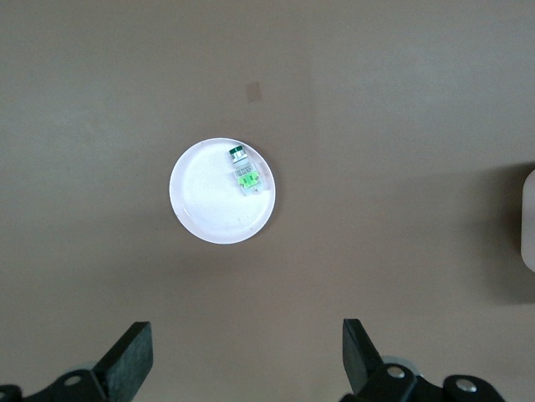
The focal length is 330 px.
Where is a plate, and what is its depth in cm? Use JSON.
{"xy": [212, 207], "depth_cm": 58.1}
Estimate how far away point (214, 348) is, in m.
0.634
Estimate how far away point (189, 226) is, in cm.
58.3
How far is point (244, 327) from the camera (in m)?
0.623
